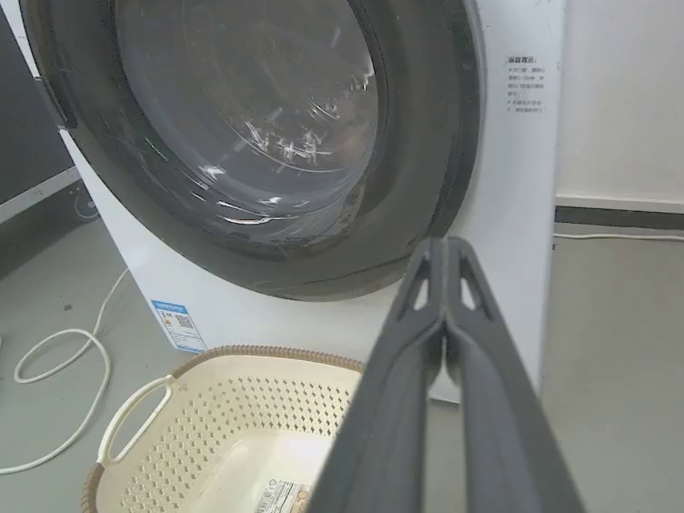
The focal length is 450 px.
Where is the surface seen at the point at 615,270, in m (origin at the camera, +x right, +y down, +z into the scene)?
(0.532, 0.031, 0.792)

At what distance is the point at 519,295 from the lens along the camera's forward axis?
45.9cm

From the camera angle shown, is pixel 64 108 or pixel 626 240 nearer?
pixel 64 108

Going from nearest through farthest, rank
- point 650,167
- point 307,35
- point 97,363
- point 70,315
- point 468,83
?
point 468,83 < point 307,35 < point 650,167 < point 97,363 < point 70,315

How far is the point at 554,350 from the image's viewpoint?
684 millimetres

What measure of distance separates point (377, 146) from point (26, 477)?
0.716 m

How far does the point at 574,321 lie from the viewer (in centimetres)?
72.1

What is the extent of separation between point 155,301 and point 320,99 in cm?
46.2

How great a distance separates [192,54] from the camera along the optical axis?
1.662ft

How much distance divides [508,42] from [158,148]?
1.368 ft

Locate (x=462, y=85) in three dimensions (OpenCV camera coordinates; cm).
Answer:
(8.7, -12.6, 31.0)

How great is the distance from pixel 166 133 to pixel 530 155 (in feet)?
1.371

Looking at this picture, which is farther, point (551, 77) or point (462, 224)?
point (462, 224)

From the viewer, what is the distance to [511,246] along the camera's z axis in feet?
1.403

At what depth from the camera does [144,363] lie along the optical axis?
878 millimetres

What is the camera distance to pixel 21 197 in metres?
1.210

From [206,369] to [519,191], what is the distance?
46.4cm

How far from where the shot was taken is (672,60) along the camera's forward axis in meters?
0.669

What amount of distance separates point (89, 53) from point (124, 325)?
609 mm

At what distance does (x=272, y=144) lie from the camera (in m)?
0.540

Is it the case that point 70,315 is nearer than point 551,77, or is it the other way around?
point 551,77

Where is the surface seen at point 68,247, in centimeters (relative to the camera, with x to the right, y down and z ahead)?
(-71.2, -2.7, 132.6)

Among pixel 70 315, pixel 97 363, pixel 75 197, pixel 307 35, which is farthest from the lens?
pixel 75 197
